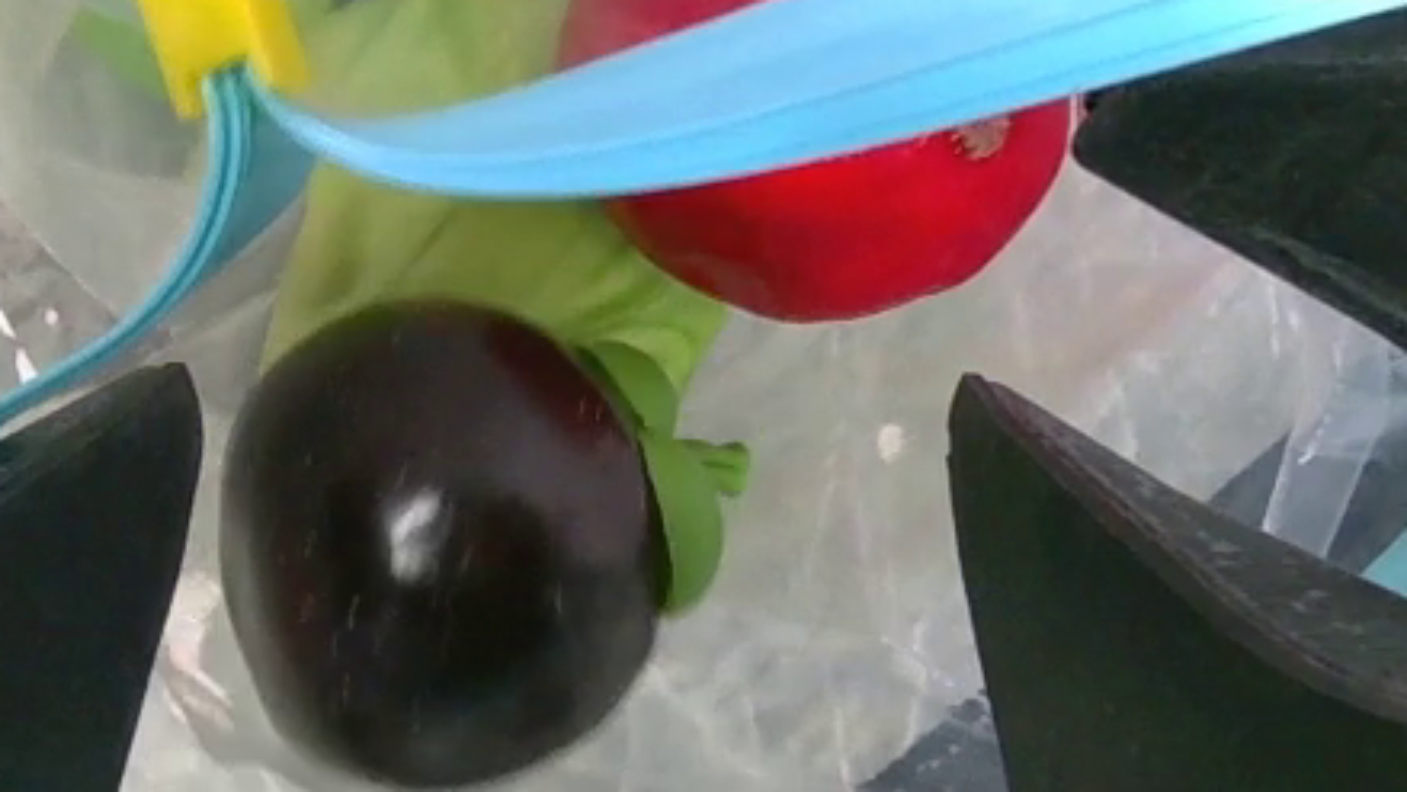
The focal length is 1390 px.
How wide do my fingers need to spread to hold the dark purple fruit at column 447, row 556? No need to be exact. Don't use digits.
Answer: Five centimetres
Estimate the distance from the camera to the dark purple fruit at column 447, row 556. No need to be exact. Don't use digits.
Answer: Sixteen centimetres
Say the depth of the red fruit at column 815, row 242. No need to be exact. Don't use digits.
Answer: Eighteen centimetres
